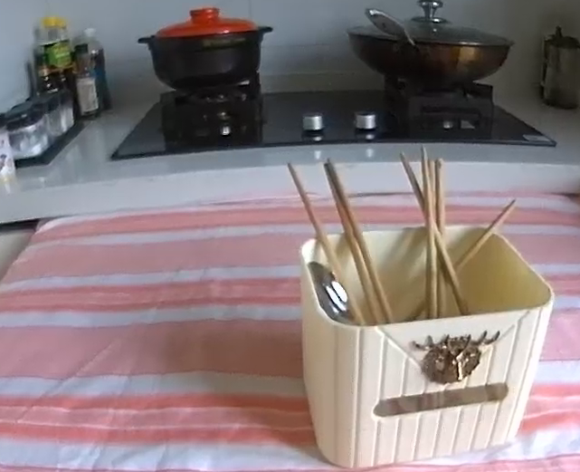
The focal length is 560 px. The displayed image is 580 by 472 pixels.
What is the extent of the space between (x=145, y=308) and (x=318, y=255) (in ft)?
0.751

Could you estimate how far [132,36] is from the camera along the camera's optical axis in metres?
1.229

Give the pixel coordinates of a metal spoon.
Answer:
[329,291]

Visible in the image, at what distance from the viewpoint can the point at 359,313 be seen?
40.4cm

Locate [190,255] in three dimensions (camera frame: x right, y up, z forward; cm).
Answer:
(-11.9, -2.3, 66.3)

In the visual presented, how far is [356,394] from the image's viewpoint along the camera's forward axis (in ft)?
1.104

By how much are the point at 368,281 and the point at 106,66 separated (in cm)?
106.8

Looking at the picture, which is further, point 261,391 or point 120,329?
point 120,329

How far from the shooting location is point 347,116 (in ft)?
3.341

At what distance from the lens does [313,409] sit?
385 millimetres

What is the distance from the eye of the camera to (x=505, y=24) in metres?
1.242

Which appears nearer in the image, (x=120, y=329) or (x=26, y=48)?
(x=120, y=329)

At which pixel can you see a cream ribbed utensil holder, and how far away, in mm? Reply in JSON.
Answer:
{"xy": [425, 375], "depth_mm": 334}

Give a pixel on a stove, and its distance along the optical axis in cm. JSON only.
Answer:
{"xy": [330, 121], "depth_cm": 98.6}

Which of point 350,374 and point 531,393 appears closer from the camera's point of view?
point 350,374

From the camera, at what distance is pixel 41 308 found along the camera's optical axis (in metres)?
0.570

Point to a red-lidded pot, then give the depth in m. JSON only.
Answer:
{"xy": [205, 46], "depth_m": 0.936}

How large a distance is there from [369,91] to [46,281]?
85.1 cm

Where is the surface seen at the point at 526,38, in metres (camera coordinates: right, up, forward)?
(0.582, 0.510, 1.251)

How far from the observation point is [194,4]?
1214 millimetres

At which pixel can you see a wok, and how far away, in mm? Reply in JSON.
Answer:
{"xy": [429, 49], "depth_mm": 895}

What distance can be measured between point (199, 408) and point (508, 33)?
3.978 ft
